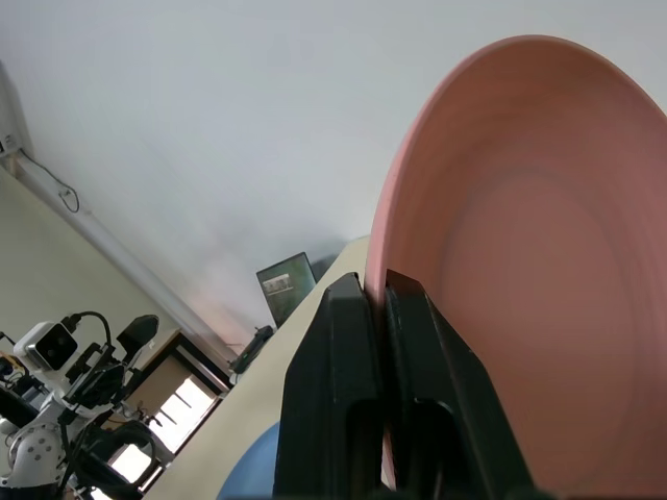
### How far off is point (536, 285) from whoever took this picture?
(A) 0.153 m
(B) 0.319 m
A

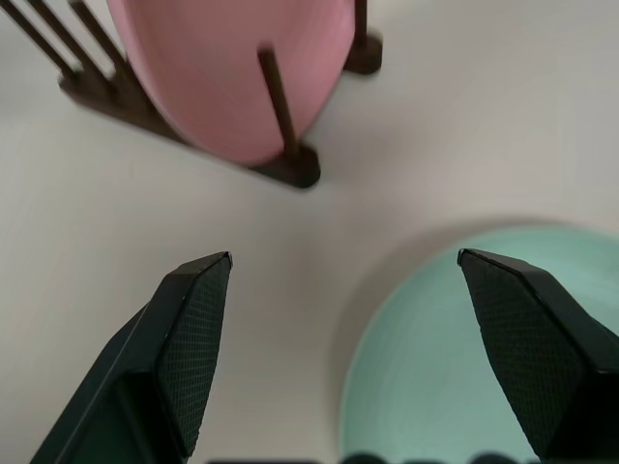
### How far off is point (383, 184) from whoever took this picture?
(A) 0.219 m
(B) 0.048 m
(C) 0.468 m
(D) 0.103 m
A

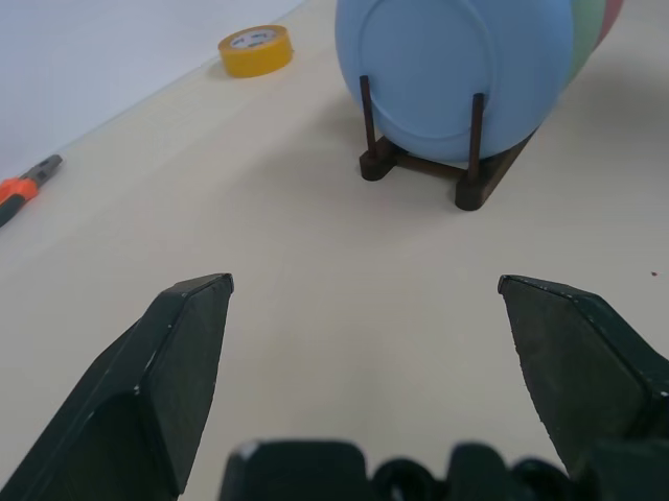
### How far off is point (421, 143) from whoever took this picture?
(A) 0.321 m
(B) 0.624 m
A

